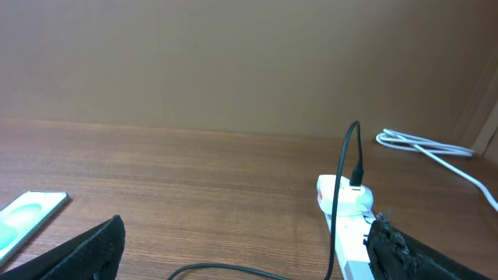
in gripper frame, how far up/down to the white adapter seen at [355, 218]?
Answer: Down: 164 millimeters
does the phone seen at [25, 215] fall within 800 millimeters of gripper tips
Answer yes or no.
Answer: Yes
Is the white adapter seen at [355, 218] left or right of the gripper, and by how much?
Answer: Right: 143 millimeters
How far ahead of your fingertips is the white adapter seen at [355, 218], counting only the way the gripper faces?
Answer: 190 millimeters
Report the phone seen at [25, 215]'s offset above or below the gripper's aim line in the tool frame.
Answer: Down: 161 millimeters
